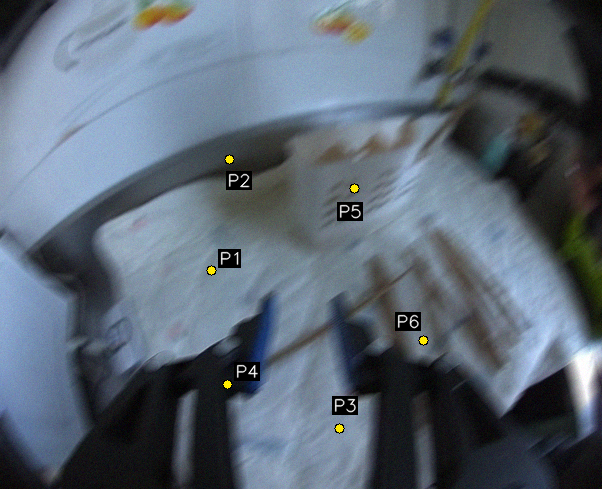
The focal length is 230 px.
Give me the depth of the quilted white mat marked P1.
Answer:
roughly 296 mm
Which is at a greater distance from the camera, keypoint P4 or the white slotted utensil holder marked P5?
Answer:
the white slotted utensil holder marked P5
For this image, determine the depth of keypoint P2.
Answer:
roughly 306 mm
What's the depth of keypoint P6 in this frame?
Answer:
roughly 239 mm
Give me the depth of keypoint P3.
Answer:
roughly 185 mm
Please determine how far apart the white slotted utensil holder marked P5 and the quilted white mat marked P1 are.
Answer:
roughly 211 mm
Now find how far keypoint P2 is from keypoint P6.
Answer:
roughly 355 mm
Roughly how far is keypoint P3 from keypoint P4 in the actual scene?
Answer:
roughly 206 mm
